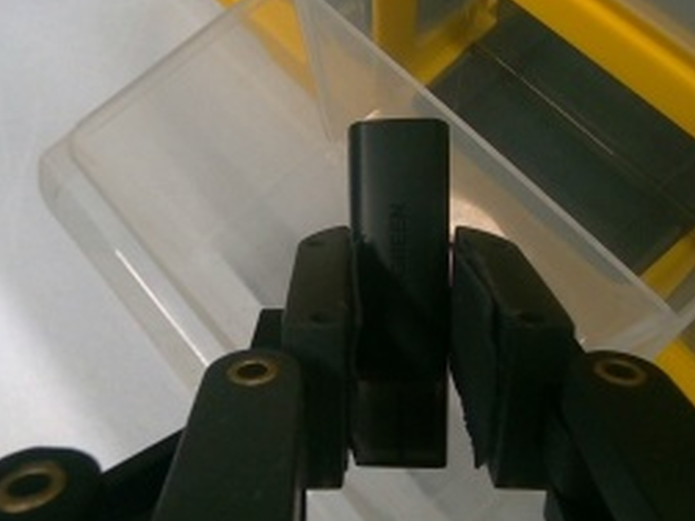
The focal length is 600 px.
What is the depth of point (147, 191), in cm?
24.2
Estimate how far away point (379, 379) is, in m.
0.094
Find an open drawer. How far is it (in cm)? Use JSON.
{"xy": [227, 197], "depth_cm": 24.0}
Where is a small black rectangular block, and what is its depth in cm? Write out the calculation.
Pixel: (398, 293)
Opposite edges: (398, 119), (398, 467)
Span in the image = 467 − 119 = 348 px
Physical span ≈ 5.4 cm
Depth = focal length × physical span ÷ span in the image = 600 × 5.4 ÷ 348 = 9.3 cm
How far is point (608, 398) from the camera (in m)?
0.066
